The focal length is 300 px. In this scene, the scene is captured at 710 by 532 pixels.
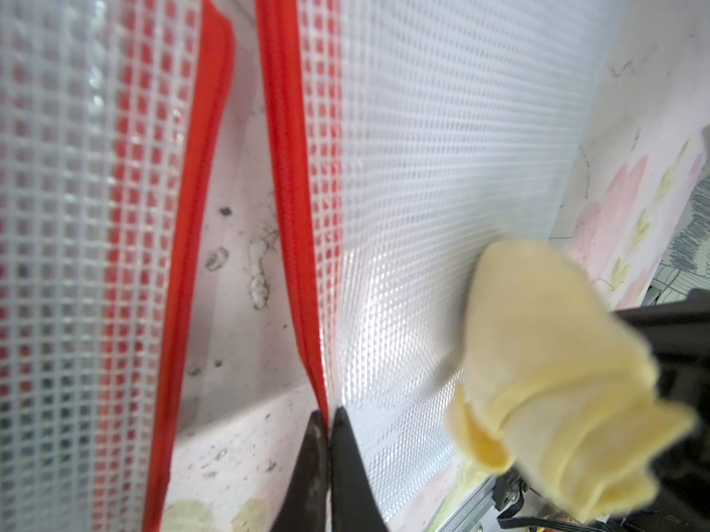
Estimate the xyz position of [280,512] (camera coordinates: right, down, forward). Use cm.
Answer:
(-1.5, 4.7, 6.1)

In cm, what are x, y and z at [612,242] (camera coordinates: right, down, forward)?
(20.4, -1.8, 25.7)

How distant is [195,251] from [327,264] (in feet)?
0.114

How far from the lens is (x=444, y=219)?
10.9 centimetres

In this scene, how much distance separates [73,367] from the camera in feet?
0.187

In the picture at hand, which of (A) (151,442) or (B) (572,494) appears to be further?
(B) (572,494)

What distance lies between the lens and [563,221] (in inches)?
7.20

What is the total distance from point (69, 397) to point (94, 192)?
0.042m

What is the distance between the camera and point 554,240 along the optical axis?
0.185m

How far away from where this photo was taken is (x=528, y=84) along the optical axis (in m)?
0.111

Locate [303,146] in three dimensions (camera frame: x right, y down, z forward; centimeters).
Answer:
(-1.2, -2.6, 6.7)

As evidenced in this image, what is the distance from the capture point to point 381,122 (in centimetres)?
7.8

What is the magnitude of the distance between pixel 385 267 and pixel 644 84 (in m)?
0.193

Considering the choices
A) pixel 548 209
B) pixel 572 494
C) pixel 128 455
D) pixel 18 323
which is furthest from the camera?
pixel 548 209

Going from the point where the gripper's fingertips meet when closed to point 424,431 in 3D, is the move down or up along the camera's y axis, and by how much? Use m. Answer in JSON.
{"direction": "down", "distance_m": 0.038}

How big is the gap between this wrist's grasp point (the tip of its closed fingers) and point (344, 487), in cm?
3.0

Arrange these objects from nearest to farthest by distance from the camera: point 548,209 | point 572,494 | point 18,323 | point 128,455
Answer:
point 18,323, point 128,455, point 572,494, point 548,209

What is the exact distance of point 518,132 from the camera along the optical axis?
117mm

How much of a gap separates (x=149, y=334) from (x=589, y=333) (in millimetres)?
128

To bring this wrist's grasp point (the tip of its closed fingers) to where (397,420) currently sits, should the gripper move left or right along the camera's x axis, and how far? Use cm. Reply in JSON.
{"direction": "right", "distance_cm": 2.8}

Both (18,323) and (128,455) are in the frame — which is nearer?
(18,323)

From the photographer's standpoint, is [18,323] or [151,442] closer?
[18,323]

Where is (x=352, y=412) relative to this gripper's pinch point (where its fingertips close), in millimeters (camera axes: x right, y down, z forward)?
(7, 6, 26)

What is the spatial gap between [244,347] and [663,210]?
414 mm

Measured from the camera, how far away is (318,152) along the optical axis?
70 millimetres

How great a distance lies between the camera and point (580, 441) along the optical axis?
0.098 m
